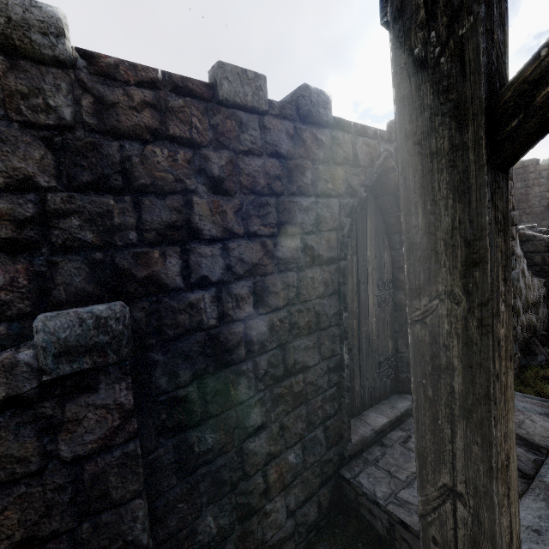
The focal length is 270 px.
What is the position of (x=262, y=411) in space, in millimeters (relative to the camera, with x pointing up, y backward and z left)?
(-1477, -2963, 134)

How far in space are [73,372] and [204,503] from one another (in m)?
1.83

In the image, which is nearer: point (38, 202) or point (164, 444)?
point (38, 202)

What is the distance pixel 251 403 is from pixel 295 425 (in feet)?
2.56

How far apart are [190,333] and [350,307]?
8.80 ft

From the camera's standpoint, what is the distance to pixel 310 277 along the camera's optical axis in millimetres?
3324

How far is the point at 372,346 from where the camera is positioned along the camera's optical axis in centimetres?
465

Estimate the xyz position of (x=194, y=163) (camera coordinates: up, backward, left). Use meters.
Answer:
(0.98, -2.43, 0.71)

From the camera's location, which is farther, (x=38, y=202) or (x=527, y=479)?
(x=527, y=479)

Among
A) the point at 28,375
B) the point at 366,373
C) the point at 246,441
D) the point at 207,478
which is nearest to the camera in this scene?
the point at 28,375

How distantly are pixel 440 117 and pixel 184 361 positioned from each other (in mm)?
2391

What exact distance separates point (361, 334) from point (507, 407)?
353cm

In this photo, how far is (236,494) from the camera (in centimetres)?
276

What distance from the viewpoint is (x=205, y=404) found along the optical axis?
2541mm

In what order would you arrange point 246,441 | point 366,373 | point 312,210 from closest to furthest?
point 246,441 → point 312,210 → point 366,373

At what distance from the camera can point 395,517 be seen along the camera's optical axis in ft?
10.3

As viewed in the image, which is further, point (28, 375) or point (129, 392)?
point (129, 392)

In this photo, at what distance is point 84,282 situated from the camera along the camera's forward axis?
196cm

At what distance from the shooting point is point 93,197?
6.48 ft

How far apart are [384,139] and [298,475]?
4.67 m

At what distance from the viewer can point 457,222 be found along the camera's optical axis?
0.93 meters

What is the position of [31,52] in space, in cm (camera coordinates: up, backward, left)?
(141, -175, 155)

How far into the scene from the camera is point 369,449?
4.17 m
